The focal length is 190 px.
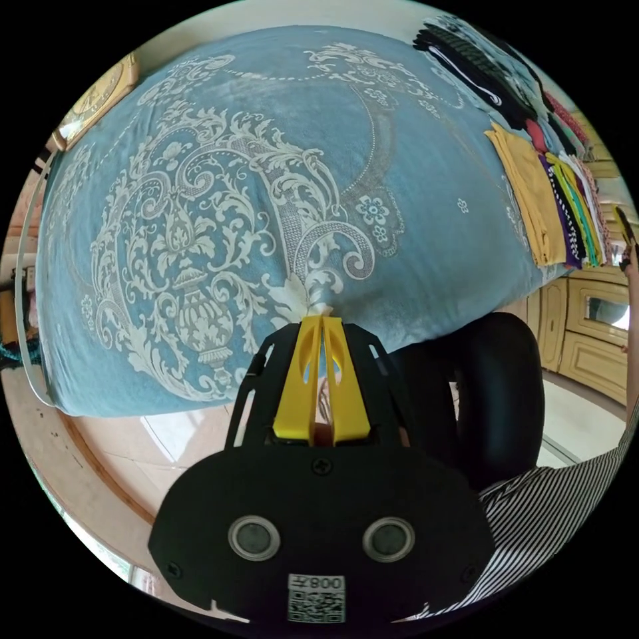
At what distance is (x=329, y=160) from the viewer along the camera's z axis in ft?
0.627

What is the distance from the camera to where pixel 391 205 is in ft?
0.685

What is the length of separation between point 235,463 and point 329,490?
1.19 inches

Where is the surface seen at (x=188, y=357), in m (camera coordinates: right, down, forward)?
(-0.170, 0.041, 0.201)

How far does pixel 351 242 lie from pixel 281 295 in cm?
10.4

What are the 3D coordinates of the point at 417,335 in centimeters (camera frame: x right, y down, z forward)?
(13.3, 1.4, 24.0)

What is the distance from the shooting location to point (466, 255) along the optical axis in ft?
0.742

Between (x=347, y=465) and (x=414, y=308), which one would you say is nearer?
(x=347, y=465)

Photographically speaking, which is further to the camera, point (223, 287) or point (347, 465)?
point (223, 287)

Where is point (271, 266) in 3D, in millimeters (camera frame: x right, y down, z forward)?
(-56, -66, 202)

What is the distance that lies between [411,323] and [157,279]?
340 mm

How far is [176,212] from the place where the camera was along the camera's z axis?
6.85 inches

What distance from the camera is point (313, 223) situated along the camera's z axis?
7.94 inches

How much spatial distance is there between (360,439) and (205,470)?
5.5 cm

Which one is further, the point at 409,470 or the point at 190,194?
the point at 190,194

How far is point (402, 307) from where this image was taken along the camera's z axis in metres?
0.227

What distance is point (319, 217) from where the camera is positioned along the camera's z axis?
7.94 inches

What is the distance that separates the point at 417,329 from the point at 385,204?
172mm

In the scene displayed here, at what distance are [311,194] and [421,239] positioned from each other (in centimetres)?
15.5

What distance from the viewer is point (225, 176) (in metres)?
0.177

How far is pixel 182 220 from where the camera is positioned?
17.8cm
